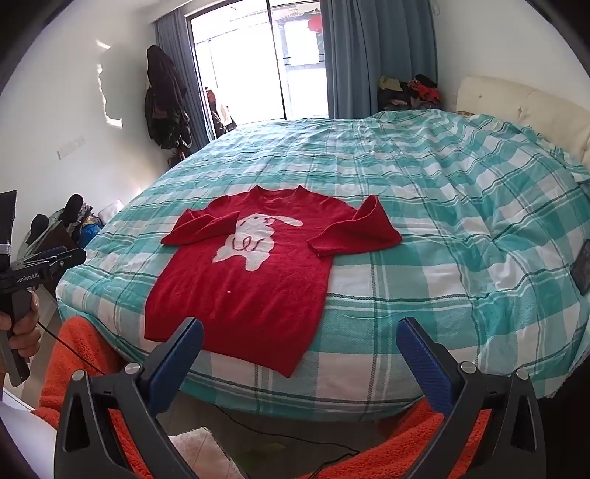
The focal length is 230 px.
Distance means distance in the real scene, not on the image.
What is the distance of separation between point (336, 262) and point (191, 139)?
282.3 centimetres

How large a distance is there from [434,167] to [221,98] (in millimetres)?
3256

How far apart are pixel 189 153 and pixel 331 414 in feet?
9.72

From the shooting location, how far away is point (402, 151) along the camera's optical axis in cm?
84.5

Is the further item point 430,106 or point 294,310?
point 430,106

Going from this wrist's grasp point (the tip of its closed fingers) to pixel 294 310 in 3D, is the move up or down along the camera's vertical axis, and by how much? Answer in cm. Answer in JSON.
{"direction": "down", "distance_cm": 4.9}

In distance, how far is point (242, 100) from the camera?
262.8cm

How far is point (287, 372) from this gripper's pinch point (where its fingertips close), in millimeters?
206

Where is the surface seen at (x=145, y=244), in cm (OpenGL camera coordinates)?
(-44.1, 2.7, -54.7)

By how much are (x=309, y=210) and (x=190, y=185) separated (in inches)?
21.28

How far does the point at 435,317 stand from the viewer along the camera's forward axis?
11.61 inches

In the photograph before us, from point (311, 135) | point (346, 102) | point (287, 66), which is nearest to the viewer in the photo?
point (311, 135)

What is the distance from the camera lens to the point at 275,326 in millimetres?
319

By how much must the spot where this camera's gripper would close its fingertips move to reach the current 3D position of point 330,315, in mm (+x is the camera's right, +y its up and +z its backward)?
(47, -55, -199)

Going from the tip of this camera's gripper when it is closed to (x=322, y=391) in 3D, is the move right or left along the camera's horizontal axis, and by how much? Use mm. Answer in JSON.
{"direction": "right", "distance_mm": 33}

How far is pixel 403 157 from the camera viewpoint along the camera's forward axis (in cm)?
79.4

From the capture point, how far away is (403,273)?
37.3cm

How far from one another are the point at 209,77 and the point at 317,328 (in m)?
3.62

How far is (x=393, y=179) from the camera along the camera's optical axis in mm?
655

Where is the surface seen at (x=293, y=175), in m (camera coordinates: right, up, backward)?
(-0.017, 0.265, -0.736)

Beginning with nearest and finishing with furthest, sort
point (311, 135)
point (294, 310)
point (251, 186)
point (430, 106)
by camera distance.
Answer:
point (294, 310)
point (251, 186)
point (311, 135)
point (430, 106)

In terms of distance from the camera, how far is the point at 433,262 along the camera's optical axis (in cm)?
38.0

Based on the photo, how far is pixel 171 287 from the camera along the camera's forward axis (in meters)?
0.39

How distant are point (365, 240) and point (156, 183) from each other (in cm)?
104.1

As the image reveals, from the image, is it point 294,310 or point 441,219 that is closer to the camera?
point 294,310

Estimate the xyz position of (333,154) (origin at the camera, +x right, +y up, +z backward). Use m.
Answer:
(0.146, 0.416, -0.885)

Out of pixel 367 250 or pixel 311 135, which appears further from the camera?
pixel 311 135
